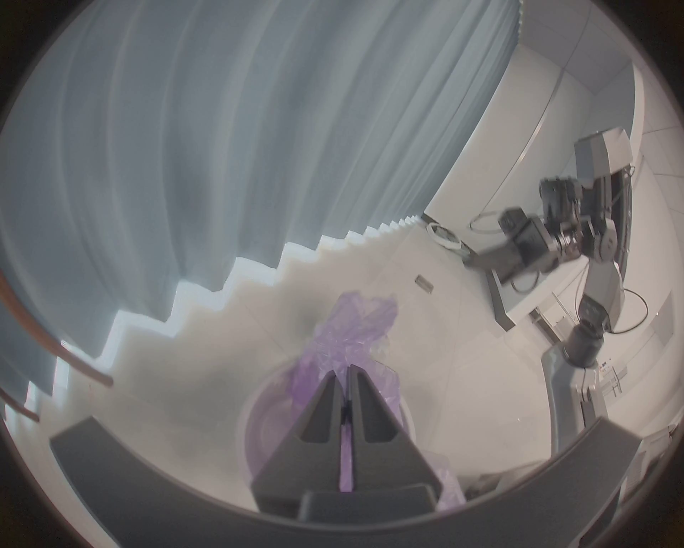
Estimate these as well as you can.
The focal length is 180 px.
Query: Pixel 329,231 closer than pixel 298,220?
(A) Yes
(B) No
Result: (B) No
Query: Is pixel 224,324 more than 7 in from where the picture was taken?
(A) Yes
(B) No
Result: (A) Yes
Query: If you stretched a string from pixel 428,424 straight to pixel 371,215, how long would it be?
(A) 71 in
(B) 37 in
Result: (B) 37 in
Query: Report the depth difference of pixel 387,222 with respect to pixel 371,215.
(A) 21 in
(B) 42 in
(C) 5 in
(D) 11 in
Result: (D) 11 in
Query: Checking: how far is pixel 188,275 from my camera right now?
(A) 15 in
(B) 43 in
(C) 26 in
Result: (A) 15 in
Query: How far away does pixel 428,424 sit from the point where this was shot?
(A) 31 in
(B) 16 in
(C) 60 in
(D) 113 in
Result: (B) 16 in
